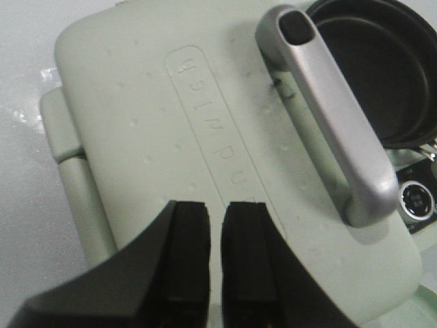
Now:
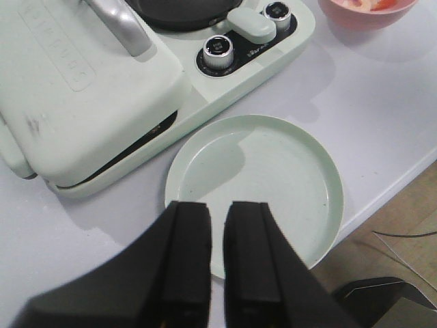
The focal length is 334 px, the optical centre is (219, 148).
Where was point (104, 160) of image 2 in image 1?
out of view
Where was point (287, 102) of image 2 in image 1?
[430, 256]
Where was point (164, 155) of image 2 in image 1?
hidden
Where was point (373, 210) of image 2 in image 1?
out of view
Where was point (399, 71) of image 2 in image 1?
out of view
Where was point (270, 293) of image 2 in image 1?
on the gripper
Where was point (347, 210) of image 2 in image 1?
out of view
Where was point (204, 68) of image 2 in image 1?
hidden
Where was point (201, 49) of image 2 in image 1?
hidden
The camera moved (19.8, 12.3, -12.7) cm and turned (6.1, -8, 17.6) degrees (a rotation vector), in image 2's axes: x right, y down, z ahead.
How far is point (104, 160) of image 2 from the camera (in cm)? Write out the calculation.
Match in image 1: out of view, so can't triangulate
Depth ≈ 31.1 cm
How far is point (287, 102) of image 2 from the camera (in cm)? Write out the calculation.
Match in image 1: (430, 256)
Lens distortion: small
Corrected for the turn = (430, 256) rotated by (-6.1, 8, -17.6) degrees = (544, 223)
Parallax in x = 544 − 287 = 257 px
Pixels from centre = 544 − 219 = 325 px
Depth = (focal length × move right − pixels from centre × move ahead) / parallax = (334 × 19.8 − 325 × (-12.7)) / 257 = (6613.2 − (-4127.5)) / 257 = 10740.7 / 257 = 41.8 cm
